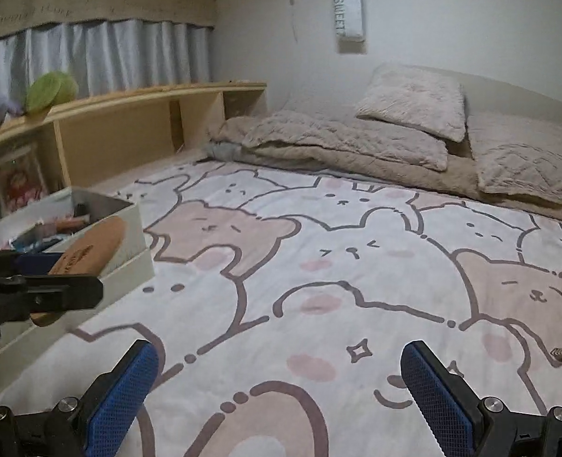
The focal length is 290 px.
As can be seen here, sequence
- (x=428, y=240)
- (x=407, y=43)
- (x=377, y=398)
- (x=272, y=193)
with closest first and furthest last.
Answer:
(x=377, y=398)
(x=428, y=240)
(x=272, y=193)
(x=407, y=43)

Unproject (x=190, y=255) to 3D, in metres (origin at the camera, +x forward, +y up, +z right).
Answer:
(0.468, -0.043, -0.153)

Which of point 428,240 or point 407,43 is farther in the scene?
point 407,43

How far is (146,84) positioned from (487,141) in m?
1.346

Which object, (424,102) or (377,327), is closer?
(377,327)

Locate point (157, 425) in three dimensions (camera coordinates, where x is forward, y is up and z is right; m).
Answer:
(0.183, -0.162, -0.106)

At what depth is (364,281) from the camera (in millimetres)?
372

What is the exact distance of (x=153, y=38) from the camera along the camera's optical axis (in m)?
1.002

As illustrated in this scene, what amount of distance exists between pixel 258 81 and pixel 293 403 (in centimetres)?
144.7

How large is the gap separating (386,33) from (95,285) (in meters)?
1.320

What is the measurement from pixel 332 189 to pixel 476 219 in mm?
371

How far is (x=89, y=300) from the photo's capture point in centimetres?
12.1

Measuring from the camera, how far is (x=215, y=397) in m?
0.217

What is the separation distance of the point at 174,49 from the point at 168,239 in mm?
1114

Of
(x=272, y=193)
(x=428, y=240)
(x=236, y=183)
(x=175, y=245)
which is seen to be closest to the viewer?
(x=428, y=240)

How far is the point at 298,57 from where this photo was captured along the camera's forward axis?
3.909 ft

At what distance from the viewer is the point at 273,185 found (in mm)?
772

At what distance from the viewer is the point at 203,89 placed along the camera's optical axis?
3.213 ft

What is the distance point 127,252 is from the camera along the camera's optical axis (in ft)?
1.181

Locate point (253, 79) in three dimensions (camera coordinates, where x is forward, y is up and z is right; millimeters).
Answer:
(1342, 773, -138)

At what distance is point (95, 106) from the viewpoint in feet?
2.032

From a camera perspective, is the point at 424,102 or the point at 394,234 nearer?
the point at 394,234

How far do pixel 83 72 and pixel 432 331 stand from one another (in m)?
1.285
